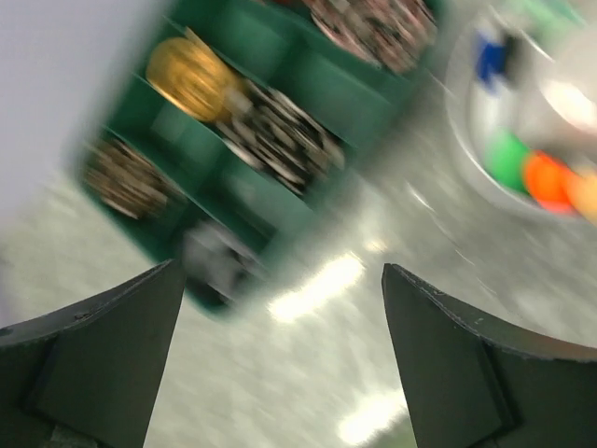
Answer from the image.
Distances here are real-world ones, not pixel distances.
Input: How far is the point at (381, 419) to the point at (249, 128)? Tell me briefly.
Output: Around 29.0 cm.
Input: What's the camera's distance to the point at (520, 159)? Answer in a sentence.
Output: The camera is 20.2 cm from the point at (520, 159).
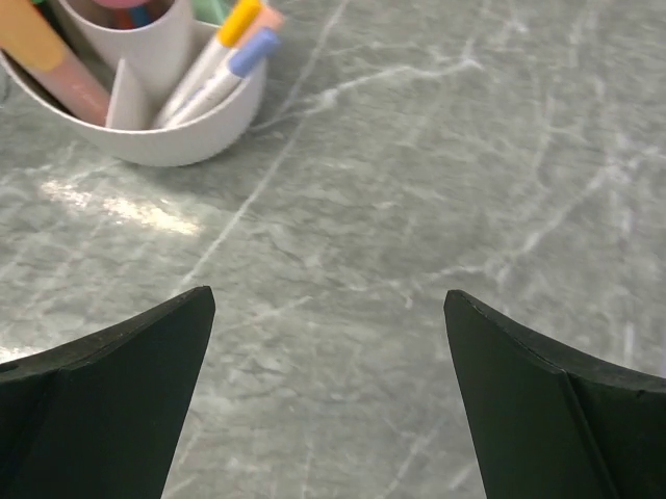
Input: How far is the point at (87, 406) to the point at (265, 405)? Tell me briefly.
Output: Around 25.3 cm.
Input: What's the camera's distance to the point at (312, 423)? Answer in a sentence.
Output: The camera is 31.9 cm from the point at (312, 423).
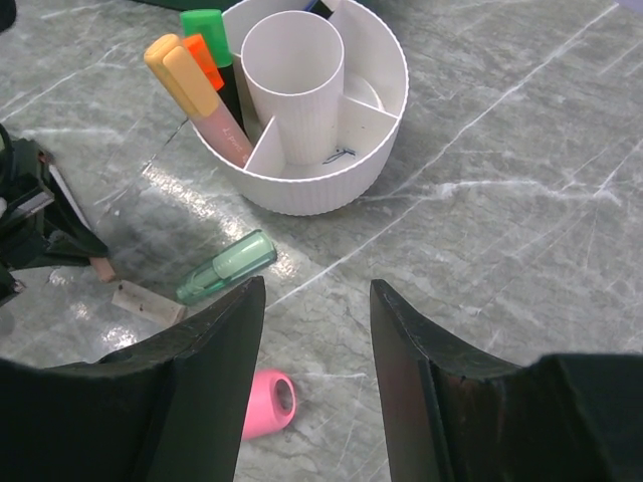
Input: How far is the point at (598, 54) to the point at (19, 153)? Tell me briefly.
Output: Around 48.2 cm.
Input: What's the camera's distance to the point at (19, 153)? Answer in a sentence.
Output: The camera is 23.3 cm from the point at (19, 153).
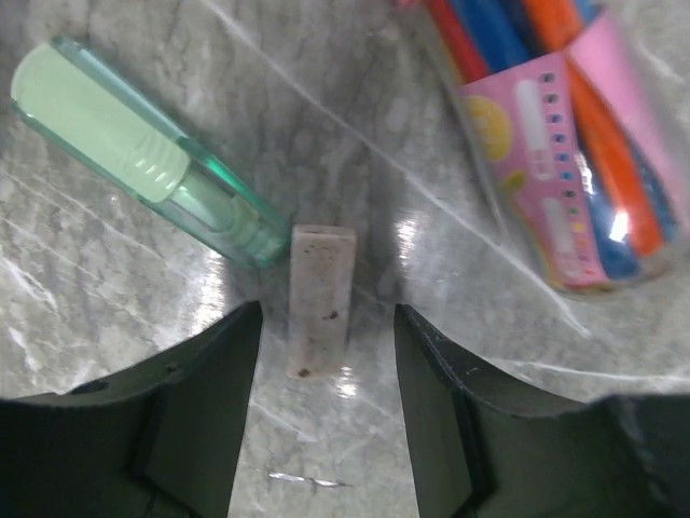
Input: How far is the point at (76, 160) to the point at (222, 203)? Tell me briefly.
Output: Around 4.9 cm.
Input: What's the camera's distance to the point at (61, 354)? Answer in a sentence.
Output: The camera is 15.3 cm from the point at (61, 354).
